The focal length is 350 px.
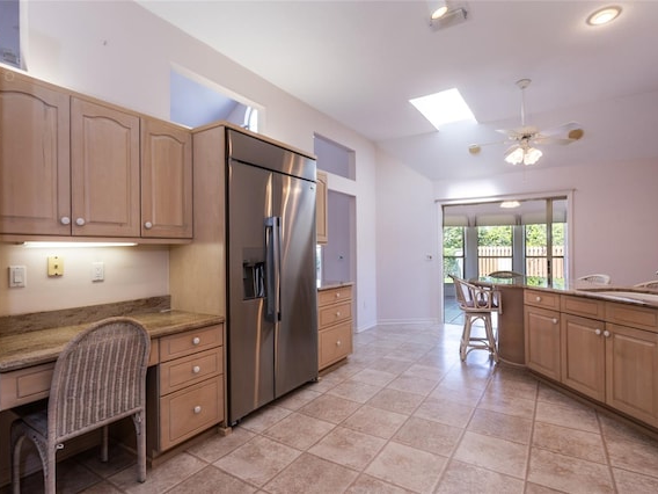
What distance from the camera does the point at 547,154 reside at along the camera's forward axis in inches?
193

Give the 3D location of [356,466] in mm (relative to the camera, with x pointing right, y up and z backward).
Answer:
(159, -1273, -2020)

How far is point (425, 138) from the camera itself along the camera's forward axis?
533 cm

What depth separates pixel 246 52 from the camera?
3.20 meters

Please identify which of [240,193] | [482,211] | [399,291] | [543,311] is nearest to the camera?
[240,193]

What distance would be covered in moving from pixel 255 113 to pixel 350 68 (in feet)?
3.73

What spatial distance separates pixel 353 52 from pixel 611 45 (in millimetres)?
2240

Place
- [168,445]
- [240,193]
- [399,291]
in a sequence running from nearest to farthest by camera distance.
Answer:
[168,445] → [240,193] → [399,291]

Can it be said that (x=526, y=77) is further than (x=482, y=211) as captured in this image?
No

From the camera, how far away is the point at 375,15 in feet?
8.74

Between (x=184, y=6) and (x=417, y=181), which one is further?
(x=417, y=181)

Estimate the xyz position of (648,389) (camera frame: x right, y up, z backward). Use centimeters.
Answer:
(202, -90, -216)

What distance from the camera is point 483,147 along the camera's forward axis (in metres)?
5.08

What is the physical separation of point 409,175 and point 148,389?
492 centimetres

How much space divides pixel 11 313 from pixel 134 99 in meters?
1.58

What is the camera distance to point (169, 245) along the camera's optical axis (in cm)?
273

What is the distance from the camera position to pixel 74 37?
226cm

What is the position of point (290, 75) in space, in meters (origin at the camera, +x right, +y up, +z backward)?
(-0.40, 1.77, -3.62)

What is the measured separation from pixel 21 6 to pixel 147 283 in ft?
5.98

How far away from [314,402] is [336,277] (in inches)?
143

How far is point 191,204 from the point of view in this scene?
2550mm

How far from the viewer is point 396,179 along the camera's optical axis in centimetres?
588

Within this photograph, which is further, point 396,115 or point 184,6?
point 396,115
